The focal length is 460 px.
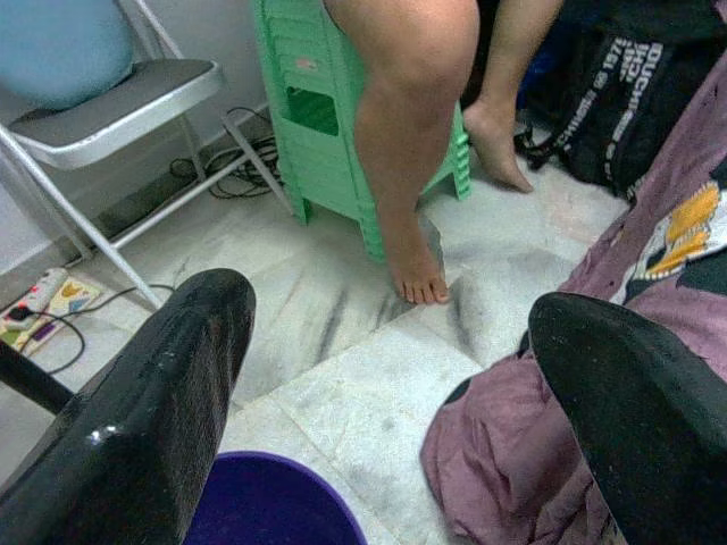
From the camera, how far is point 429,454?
66.6cm

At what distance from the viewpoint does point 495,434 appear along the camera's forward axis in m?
0.587

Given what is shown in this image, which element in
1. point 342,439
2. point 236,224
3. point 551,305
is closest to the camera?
point 551,305

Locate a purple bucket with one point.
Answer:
(267, 500)

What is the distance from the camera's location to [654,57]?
34.56 inches

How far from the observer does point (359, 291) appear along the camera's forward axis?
0.934 metres

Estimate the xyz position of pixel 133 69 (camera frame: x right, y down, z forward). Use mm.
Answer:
(-497, -431, 977)

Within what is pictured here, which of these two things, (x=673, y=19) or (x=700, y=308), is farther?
(x=673, y=19)

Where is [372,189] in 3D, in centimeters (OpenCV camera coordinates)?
(1.0, -12.7, 70.9)

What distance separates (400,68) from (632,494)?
489 millimetres

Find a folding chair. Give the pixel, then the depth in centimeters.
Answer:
[101, 101], 87.3 centimeters

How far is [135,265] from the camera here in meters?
1.106

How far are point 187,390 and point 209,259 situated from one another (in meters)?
1.062

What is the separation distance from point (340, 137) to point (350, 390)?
44.5 centimetres

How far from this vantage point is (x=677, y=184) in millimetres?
527

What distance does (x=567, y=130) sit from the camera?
3.323 ft

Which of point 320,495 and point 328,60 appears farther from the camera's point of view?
point 328,60

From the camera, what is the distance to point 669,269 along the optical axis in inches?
15.03

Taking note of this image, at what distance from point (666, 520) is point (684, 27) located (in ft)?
3.561

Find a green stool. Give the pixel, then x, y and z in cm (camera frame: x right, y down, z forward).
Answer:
(314, 114), at (-10.2, -31.3, 91.3)
